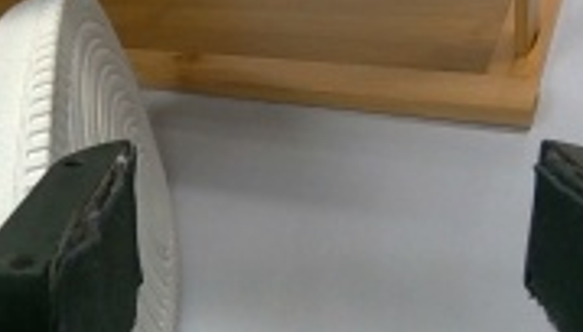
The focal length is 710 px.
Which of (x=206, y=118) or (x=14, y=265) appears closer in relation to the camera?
(x=14, y=265)

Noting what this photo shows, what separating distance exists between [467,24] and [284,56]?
87 millimetres

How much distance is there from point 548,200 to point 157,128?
0.256m

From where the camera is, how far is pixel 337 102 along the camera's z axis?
1.016 ft

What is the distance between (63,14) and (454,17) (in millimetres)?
195

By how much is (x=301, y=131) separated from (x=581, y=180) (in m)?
0.219

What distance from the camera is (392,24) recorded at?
344mm

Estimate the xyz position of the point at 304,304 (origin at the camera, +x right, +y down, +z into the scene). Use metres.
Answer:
(0.004, 0.047, 0.244)

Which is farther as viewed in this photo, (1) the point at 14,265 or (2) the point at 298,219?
(2) the point at 298,219

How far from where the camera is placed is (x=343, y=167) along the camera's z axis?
28.7 cm

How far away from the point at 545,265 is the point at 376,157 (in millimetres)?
191

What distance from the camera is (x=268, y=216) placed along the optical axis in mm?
276

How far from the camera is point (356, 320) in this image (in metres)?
0.235

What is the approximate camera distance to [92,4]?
9.56 inches

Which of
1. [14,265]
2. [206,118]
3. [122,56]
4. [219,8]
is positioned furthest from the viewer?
[219,8]

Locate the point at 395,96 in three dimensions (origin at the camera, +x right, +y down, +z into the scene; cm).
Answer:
(4.3, -2.9, 29.7)

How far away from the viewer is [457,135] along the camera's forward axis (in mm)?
285

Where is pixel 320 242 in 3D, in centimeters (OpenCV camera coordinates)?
(1.1, 2.8, 26.2)

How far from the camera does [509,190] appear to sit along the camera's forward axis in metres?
0.260

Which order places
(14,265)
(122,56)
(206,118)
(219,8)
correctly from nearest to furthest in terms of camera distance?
(14,265)
(122,56)
(206,118)
(219,8)

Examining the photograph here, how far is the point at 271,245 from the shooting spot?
26.5cm

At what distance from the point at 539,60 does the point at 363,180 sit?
0.298ft

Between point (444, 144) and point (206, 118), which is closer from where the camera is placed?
point (444, 144)
